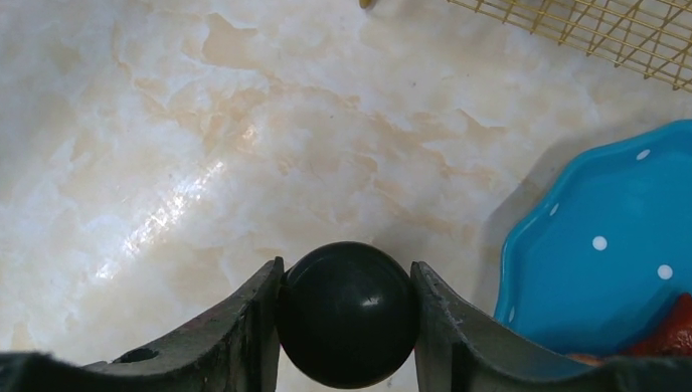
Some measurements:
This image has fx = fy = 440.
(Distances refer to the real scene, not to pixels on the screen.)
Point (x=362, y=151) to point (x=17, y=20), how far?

22.1 cm

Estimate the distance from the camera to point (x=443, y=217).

22.5 cm

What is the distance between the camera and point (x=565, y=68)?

23.0 cm

